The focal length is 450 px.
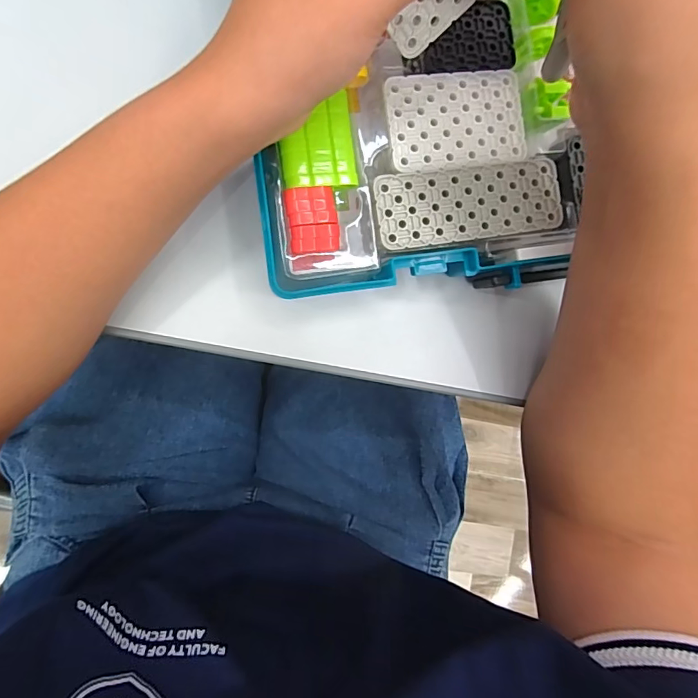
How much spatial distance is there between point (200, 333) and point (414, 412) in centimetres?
22.8

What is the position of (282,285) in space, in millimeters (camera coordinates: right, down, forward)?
(-33, -32, 218)

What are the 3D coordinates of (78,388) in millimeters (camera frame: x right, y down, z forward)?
(-229, 33, 364)

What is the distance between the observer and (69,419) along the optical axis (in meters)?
0.356

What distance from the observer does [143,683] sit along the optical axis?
200 mm

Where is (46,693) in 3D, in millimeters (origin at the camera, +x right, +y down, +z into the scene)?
(-114, 129, 169)

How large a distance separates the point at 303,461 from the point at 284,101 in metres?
0.308

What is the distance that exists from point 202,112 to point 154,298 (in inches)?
4.64

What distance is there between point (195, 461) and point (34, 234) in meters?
0.260

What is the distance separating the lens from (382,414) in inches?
15.90

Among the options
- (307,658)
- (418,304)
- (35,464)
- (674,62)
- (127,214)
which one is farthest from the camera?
(35,464)

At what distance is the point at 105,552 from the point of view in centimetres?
32.4

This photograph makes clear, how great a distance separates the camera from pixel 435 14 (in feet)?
0.657

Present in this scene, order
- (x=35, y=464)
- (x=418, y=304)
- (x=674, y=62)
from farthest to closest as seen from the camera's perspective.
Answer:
(x=35, y=464)
(x=418, y=304)
(x=674, y=62)

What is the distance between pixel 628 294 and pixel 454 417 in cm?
28.4

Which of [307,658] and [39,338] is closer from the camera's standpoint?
[39,338]

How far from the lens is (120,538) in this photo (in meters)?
0.327

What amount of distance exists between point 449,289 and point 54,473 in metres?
0.333

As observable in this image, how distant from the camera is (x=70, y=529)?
0.352 m

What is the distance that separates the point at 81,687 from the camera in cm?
18.5

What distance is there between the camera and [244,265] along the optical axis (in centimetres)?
25.0

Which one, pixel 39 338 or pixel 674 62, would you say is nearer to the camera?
pixel 674 62

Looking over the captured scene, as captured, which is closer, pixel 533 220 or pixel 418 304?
pixel 533 220
